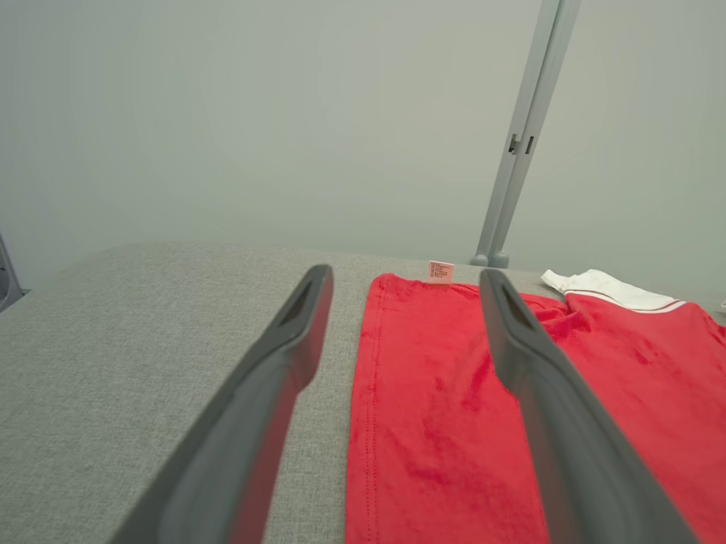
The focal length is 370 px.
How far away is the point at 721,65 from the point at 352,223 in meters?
0.758

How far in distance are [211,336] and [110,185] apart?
53.5 cm

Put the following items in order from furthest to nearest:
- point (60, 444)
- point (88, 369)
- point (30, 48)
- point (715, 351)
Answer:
point (30, 48)
point (715, 351)
point (88, 369)
point (60, 444)

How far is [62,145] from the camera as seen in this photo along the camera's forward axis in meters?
0.638

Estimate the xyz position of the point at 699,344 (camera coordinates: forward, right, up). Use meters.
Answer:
(0.338, 0.338, -0.074)

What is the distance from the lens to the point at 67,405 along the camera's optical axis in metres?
0.243

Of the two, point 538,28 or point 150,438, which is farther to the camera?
point 538,28

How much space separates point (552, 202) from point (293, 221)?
0.527 metres

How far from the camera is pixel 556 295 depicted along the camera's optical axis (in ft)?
1.370

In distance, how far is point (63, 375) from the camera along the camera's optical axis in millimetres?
263

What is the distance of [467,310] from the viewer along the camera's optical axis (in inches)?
13.87

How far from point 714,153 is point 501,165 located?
463 millimetres

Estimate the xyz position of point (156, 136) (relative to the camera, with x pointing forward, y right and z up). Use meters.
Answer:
(0.636, -0.348, 0.230)

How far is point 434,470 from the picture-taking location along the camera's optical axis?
21.7 centimetres

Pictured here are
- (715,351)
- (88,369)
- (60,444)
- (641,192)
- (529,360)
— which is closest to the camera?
(529,360)

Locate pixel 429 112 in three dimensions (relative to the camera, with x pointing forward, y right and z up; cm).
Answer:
(62.9, 11.5, 28.0)

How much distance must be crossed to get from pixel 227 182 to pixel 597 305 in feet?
2.014

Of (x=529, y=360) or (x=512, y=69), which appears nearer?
(x=529, y=360)

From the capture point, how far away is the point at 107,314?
32.3 centimetres

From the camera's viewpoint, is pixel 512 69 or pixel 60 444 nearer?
pixel 60 444

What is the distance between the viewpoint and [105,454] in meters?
0.217

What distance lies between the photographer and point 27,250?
2.391 feet

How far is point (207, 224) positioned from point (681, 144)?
0.947m
